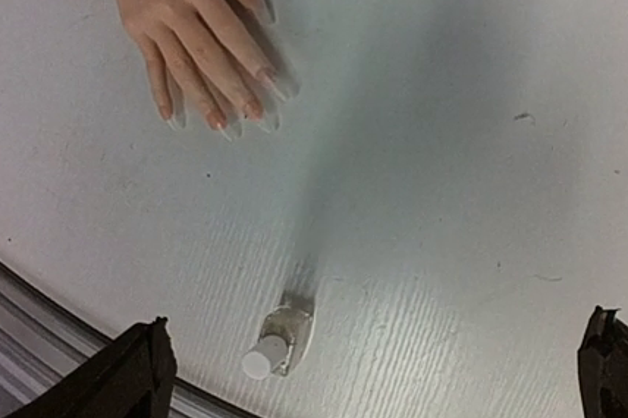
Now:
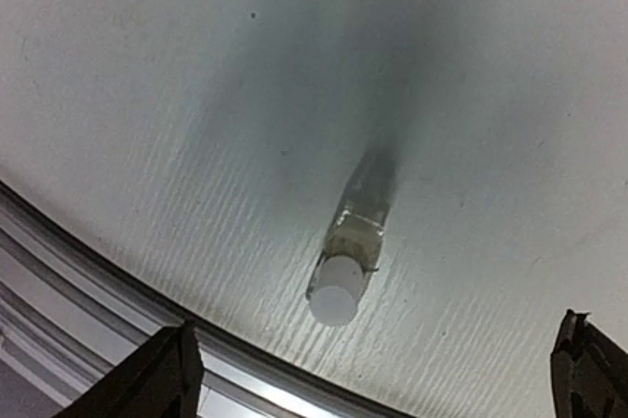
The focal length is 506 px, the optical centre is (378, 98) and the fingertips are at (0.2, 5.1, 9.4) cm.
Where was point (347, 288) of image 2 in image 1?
[265, 355]
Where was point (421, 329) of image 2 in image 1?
[343, 384]
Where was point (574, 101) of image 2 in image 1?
[444, 209]
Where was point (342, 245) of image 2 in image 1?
[272, 328]
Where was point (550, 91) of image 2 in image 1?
[424, 204]
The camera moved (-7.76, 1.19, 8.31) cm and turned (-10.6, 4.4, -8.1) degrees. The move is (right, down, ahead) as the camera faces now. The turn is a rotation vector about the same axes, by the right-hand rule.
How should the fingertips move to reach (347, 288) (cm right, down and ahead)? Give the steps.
In image 1: (265, 355)
Lens distortion: too large to triangulate
Depth: about 15.1 cm
Right of the camera: about -1.0 cm
Down from the camera: about 5.9 cm
Offset = (right, down, depth) - fingertips = (-1.0, 5.9, 15.1) - (0.2, 5.1, 9.4) = (-1.2, 0.8, 5.7) cm
If I closed now, would that point be between the fingertips? no
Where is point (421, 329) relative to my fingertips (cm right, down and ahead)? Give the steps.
In image 1: (343, 384)
Lens distortion: too large to triangulate
Depth: about 21.3 cm
Right of the camera: about 2.0 cm
Down from the camera: about 10.5 cm
Offset = (right, down, depth) - fingertips = (2.0, 10.5, 21.3) - (0.2, 5.1, 9.4) = (1.8, 5.4, 11.9) cm
If I closed now, would that point be between the fingertips? no
